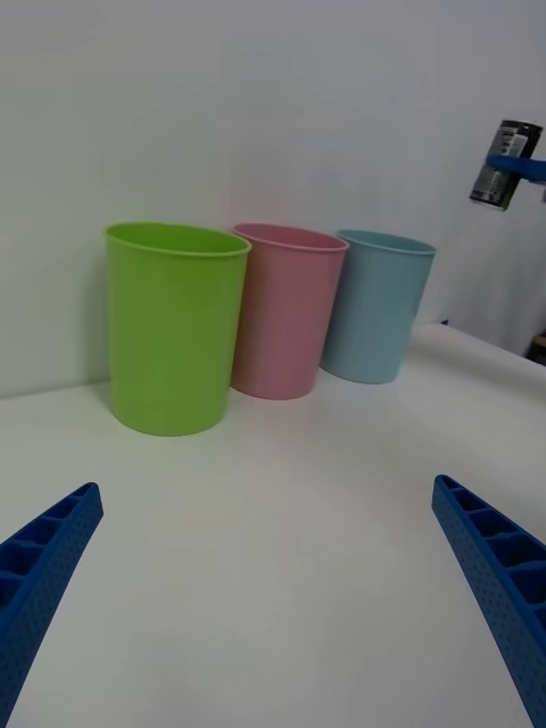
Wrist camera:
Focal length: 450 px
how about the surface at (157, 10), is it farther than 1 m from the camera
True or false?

false

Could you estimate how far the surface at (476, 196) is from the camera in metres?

approximately 0.60 m

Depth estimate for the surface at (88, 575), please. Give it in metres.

approximately 0.34 m

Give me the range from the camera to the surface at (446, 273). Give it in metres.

approximately 0.99 m

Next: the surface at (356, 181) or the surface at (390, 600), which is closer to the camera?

the surface at (390, 600)

